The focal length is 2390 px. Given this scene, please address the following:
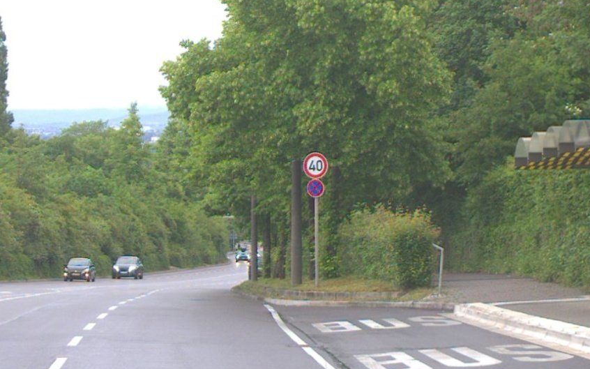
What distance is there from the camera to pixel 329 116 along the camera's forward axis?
186 feet

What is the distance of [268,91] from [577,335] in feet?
91.9

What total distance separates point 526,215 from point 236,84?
302 inches

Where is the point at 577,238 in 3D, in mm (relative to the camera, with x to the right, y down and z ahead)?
(5715, 1088, 48860)

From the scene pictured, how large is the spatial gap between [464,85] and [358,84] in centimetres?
256

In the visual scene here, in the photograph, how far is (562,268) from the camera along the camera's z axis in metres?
48.0

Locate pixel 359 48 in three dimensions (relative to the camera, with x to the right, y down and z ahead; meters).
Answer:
(1.53, -3.21, 57.14)

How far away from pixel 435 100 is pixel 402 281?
7.99 meters

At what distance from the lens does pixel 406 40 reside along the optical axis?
186ft

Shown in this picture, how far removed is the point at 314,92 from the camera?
5774cm

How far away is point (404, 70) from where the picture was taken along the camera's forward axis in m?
56.7

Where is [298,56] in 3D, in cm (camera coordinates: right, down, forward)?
(8, -310, 5867)

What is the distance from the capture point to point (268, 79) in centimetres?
5781

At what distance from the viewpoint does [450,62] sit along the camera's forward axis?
187 ft

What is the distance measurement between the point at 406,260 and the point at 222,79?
9784 millimetres

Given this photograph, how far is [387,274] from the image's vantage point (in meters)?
54.4

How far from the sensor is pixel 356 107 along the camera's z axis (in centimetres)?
5751

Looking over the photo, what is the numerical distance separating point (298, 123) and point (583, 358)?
3201 centimetres
